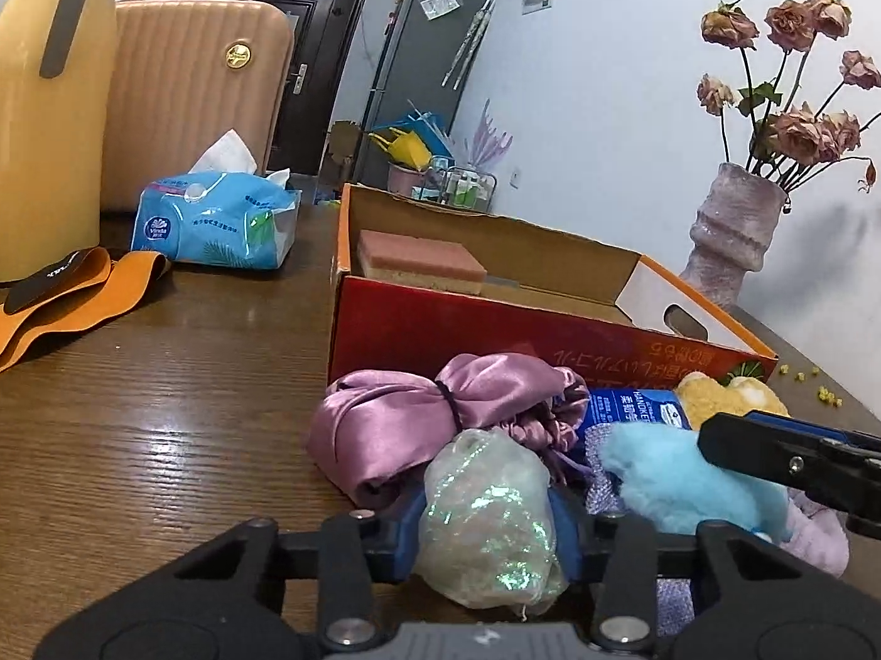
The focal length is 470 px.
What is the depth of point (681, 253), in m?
1.061
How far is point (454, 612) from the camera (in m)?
0.154
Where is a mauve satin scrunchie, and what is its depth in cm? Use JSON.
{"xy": [423, 419], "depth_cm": 17.7}
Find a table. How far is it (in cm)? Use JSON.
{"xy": [147, 438], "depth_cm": 17.1}
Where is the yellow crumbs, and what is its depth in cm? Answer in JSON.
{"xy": [822, 393], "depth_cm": 53.0}
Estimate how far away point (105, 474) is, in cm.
14.6
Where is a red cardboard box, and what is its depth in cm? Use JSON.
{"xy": [492, 331], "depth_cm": 24.0}
